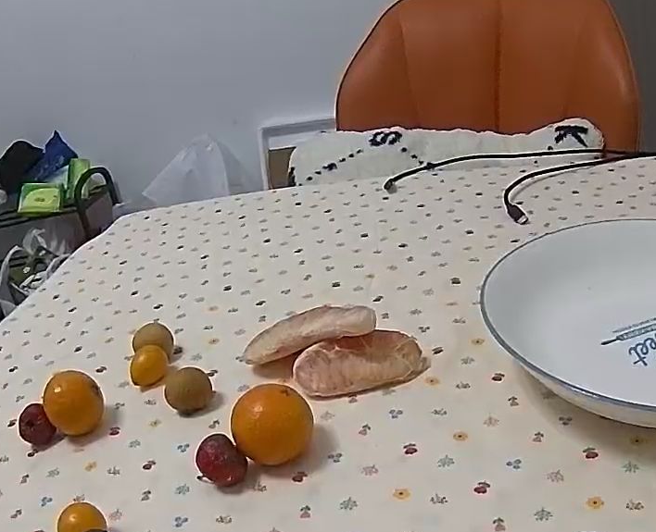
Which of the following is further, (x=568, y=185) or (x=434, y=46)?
(x=434, y=46)

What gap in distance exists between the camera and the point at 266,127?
1.985 m

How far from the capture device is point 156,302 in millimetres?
547

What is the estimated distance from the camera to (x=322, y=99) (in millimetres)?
1936

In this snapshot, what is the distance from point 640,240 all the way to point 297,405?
10.18 inches

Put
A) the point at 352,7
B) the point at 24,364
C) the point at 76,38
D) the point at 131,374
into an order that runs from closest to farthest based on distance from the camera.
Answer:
the point at 131,374
the point at 24,364
the point at 352,7
the point at 76,38

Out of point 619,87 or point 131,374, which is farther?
point 619,87

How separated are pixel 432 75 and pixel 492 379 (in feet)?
2.598

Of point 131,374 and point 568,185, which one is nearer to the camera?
point 131,374

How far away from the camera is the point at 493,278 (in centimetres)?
39.9

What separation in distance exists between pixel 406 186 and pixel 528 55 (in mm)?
455

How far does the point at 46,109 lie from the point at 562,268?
2.017 meters

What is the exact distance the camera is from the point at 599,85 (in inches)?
35.40

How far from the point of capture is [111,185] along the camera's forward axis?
83.43 inches

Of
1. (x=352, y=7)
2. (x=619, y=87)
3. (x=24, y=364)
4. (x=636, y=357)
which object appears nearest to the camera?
(x=636, y=357)

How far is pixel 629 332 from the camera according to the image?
381 mm

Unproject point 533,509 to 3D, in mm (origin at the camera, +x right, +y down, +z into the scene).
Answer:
(91, 106, 283)

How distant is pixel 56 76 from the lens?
6.616 feet

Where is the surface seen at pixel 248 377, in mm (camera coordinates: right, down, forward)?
(-49, 68, 422)

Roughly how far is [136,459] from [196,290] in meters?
0.205

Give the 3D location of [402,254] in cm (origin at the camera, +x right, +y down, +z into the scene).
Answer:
(5.8, -0.9, 54.0)

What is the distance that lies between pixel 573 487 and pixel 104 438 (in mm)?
267

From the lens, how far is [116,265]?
643mm
